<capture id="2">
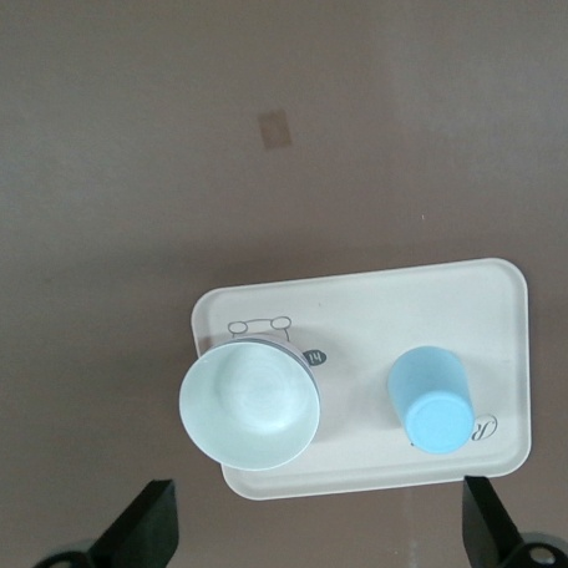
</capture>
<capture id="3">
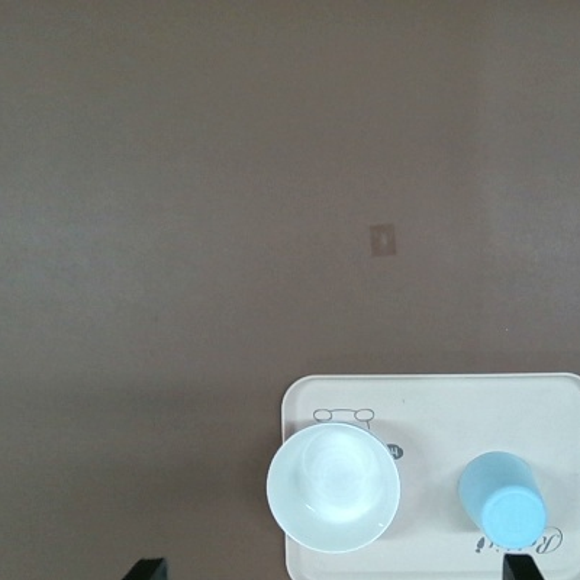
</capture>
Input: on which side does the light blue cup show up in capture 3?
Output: Right.
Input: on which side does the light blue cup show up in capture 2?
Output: Right.
